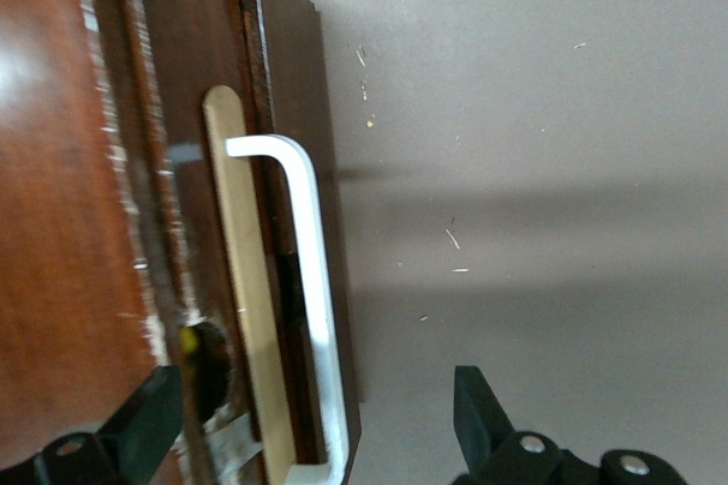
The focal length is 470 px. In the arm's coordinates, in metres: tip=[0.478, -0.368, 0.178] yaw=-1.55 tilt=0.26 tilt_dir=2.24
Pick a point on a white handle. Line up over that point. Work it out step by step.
White handle: pixel (280, 148)
Spot straight below the gripper: (339, 330)
Gap right in the picture ≈ -0.021 m
Gap up in the picture ≈ 0.077 m
Picture right, in the arm's axes = (cos(yaw), sin(yaw)) = (cos(-1.55), sin(-1.55)) = (0.021, -1.000)
Picture up, in the arm's axes = (-sin(yaw), cos(yaw)) = (1.000, 0.021)
Move = gap right · picture right + gap up · picture up = -0.021 · (0.021, -1.000) + 0.077 · (1.000, 0.021) = (0.077, 0.023) m
Target = tip + move = (0.478, -0.368) + (0.077, 0.023) = (0.555, -0.345) m
Length of the move = √(0.077² + 0.023²) = 0.080 m
Lined up already (within 0.02 m)? 0.080 ≥ 0.02, so no
